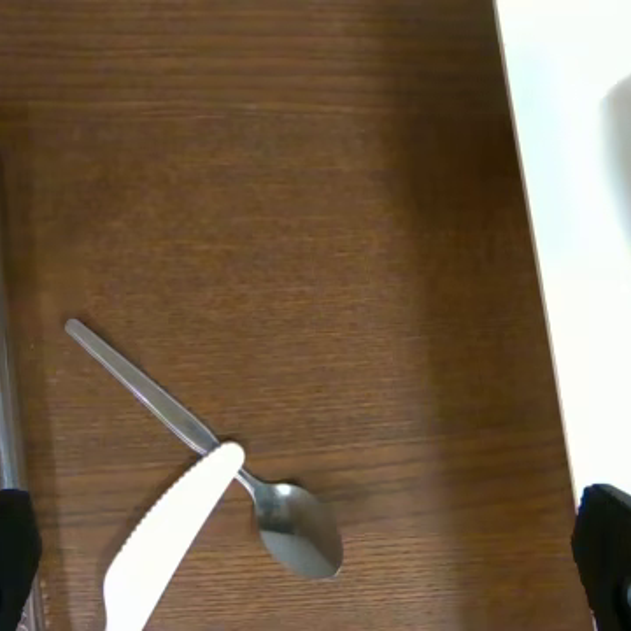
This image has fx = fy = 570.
[request] What's the lateral misalignment of the small metal teaspoon seen at column 204, row 446 relative to the jaws?
[reply] 4.1 centimetres left
[request] In the wrist view, how should the gripper be shifted to sit in line with the white plastic knife seen at column 169, row 544?
[reply] 5.4 centimetres left and 10.2 centimetres down
[request] If I'm looking through this camera, how far away is the white plastic knife seen at column 169, row 544?
[reply] 21.8 centimetres
